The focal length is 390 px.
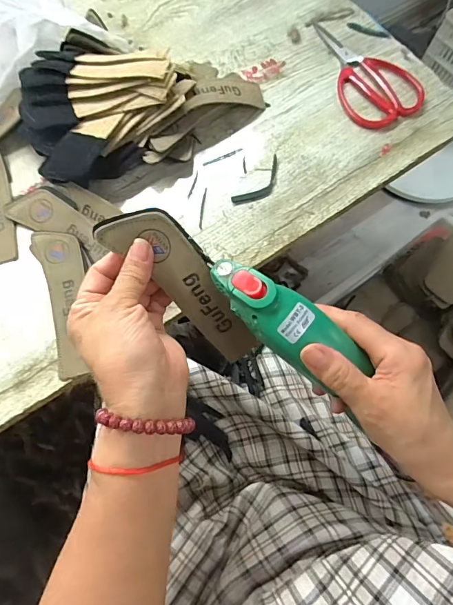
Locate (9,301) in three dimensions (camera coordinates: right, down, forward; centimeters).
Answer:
(-21.8, -0.1, 39.5)

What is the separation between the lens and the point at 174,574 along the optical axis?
12.88 inches

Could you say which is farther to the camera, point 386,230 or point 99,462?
point 386,230

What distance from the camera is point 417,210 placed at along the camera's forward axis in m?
1.067

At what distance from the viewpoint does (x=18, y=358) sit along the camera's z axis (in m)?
0.377

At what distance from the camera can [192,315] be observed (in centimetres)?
30.4

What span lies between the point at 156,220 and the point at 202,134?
24.6 centimetres

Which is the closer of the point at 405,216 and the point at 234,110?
the point at 234,110

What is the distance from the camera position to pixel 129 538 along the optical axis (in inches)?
9.18

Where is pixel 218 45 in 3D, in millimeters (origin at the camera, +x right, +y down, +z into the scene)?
(-11, -345, 527)

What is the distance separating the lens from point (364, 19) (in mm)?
540

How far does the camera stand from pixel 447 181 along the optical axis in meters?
1.106

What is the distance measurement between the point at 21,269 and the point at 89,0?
41.6 centimetres

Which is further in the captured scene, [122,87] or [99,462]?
[122,87]

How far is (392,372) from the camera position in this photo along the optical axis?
25.6 cm

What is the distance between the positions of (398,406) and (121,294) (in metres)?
0.189

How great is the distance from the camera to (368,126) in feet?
1.573

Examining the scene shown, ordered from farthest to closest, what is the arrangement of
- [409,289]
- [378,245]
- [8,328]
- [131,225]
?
[378,245] → [409,289] → [8,328] → [131,225]

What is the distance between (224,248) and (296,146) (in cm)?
16.3

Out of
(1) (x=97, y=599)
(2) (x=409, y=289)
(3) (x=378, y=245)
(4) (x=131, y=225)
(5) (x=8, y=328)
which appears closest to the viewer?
(1) (x=97, y=599)

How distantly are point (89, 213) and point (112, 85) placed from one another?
0.137 m

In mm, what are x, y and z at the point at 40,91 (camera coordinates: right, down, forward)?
(-197, -223, 416)

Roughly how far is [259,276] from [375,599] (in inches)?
8.12
